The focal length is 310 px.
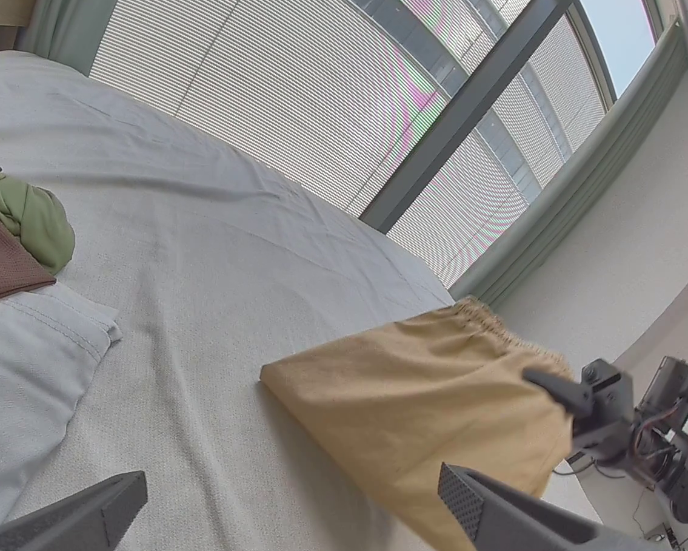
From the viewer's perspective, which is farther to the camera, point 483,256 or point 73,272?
point 483,256

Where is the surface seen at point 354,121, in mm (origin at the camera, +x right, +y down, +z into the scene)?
(60, -642, 1277)

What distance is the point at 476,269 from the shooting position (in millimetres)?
1861

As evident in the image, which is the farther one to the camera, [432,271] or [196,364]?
[432,271]

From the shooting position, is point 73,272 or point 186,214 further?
point 186,214

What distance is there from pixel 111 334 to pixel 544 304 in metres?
2.227

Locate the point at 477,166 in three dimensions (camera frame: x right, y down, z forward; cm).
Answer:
(68.2, -55.3, 154.6)

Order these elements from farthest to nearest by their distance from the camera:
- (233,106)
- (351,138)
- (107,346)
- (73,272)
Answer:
(351,138), (233,106), (73,272), (107,346)

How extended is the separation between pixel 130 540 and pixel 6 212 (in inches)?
10.72

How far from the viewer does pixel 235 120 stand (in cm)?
108.0

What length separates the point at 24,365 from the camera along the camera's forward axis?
0.397 feet

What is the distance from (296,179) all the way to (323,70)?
1.489 feet

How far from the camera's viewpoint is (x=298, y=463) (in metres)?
0.247

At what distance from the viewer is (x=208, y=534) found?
5.94 inches

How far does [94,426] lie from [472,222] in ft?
6.133

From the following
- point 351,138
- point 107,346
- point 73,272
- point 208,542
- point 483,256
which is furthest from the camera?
point 483,256

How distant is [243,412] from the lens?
0.824 ft

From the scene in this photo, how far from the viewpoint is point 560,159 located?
1679mm

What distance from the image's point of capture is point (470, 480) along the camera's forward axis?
0.083m

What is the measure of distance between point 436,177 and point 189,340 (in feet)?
4.839

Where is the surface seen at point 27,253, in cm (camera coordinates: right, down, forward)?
(-24.9, -2.7, 17.5)

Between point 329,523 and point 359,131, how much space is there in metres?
1.367

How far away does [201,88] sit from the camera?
0.965 m
